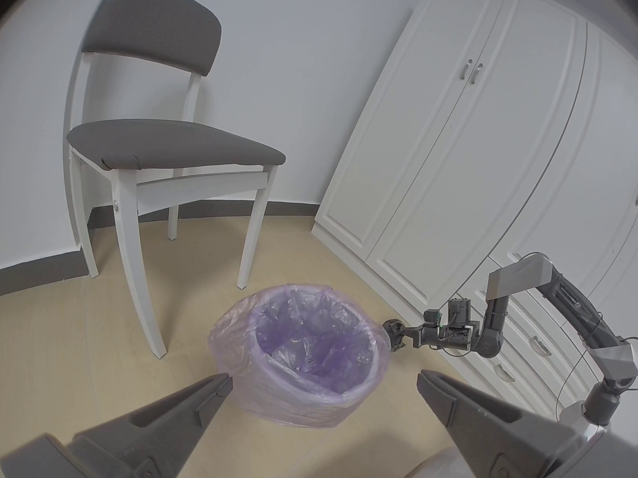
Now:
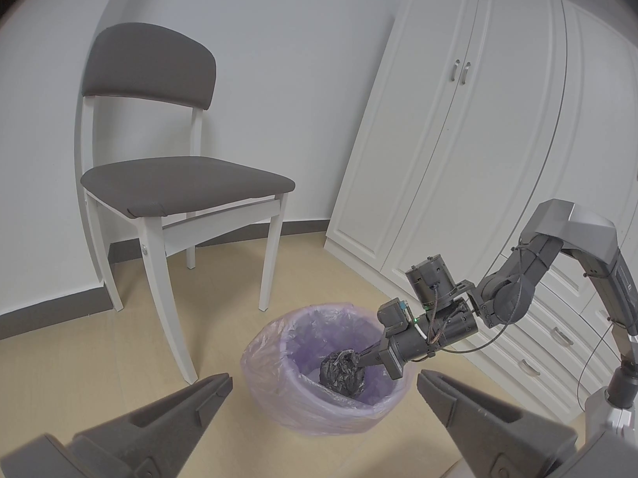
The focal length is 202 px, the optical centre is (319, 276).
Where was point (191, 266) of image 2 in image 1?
[172, 237]
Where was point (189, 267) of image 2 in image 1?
[170, 238]
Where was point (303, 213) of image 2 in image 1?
[294, 196]
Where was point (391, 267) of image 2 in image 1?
[377, 258]
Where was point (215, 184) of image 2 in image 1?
[199, 145]
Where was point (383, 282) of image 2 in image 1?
[366, 271]
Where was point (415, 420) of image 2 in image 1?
[386, 413]
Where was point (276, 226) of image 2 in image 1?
[262, 199]
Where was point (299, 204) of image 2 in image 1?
[290, 186]
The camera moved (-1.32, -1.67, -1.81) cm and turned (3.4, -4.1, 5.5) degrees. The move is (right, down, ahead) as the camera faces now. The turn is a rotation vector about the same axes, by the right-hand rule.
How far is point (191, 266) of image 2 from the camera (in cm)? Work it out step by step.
Match in image 1: (172, 237)
Lens distortion: too large to triangulate
Depth by eye ≈ 73.8 cm
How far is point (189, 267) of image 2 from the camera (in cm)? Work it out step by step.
Match in image 1: (170, 238)
Lens distortion: too large to triangulate
Depth by eye ≈ 73.9 cm
